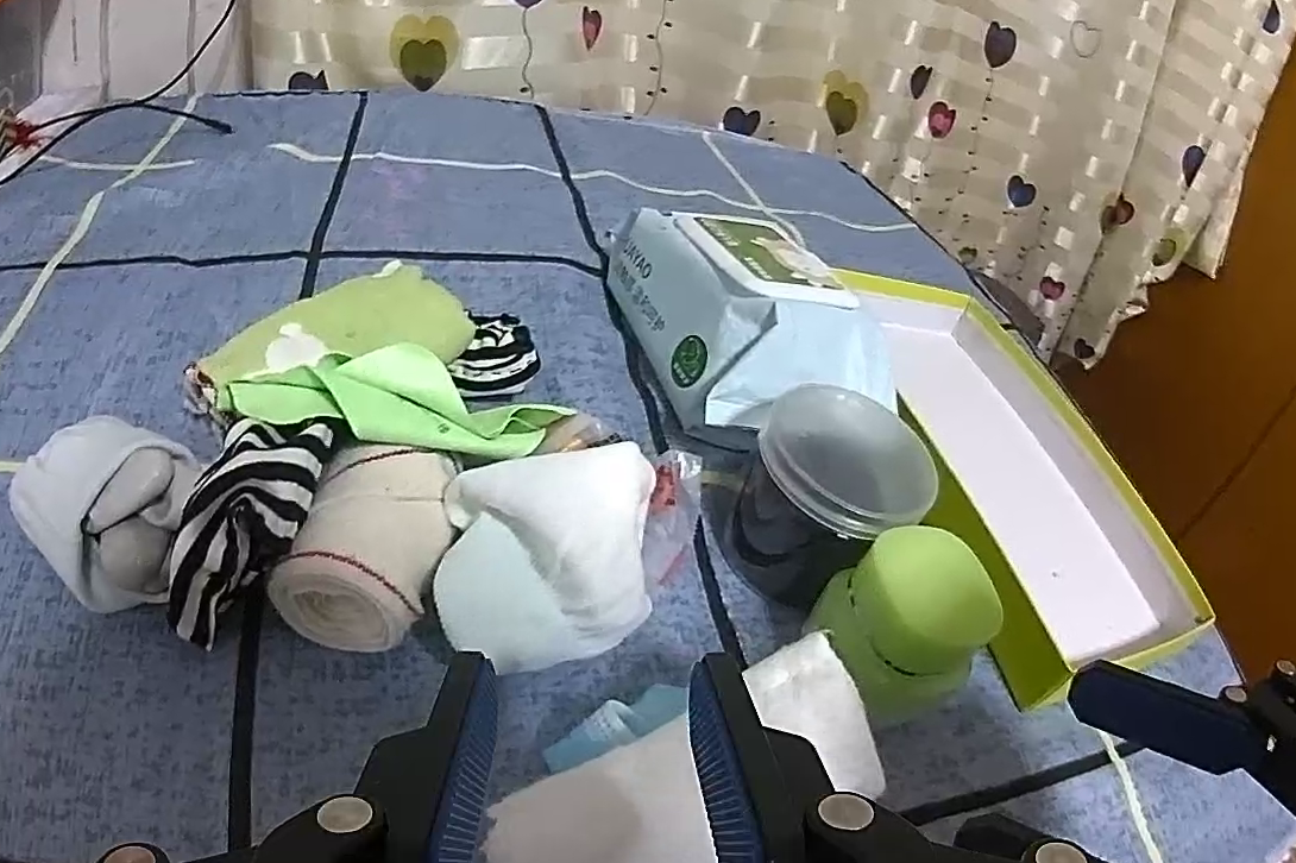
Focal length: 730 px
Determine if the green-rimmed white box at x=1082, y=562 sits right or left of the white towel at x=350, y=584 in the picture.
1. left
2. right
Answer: 2. right
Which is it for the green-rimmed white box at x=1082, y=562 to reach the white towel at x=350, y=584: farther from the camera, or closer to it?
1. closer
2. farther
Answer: 1. closer
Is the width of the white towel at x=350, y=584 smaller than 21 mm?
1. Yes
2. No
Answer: 2. No
